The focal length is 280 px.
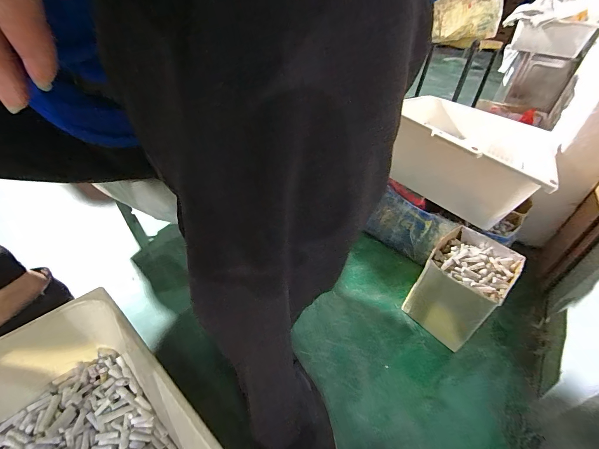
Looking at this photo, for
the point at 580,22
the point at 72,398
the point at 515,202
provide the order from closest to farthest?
the point at 72,398, the point at 515,202, the point at 580,22

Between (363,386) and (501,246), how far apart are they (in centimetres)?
31.4

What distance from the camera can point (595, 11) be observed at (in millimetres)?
1052

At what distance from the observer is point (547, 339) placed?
0.433 meters

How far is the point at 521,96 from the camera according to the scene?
1344 millimetres

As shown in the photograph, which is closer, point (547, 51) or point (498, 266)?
point (498, 266)

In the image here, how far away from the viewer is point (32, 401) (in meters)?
0.320

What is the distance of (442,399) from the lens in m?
0.395

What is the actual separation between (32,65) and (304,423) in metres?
0.350

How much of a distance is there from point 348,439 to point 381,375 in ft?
0.332

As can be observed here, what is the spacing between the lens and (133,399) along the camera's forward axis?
330mm

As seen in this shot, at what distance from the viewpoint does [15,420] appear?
0.304 m

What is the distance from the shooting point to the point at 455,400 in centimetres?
39.6

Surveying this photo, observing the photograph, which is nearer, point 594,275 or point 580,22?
point 594,275

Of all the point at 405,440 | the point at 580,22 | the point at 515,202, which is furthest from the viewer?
the point at 580,22

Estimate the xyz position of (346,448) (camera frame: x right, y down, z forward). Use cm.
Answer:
(5.6, 26.5, 33.5)

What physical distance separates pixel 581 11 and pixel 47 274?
5.815ft

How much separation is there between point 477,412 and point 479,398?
21mm

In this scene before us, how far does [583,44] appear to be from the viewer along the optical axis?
3.539 ft

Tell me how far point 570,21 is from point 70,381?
6.004 ft

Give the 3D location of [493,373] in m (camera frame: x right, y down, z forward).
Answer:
(0.292, 0.224, 0.426)

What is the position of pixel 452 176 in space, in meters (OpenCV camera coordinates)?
(0.250, -0.079, 0.463)

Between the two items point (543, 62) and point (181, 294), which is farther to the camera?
point (543, 62)
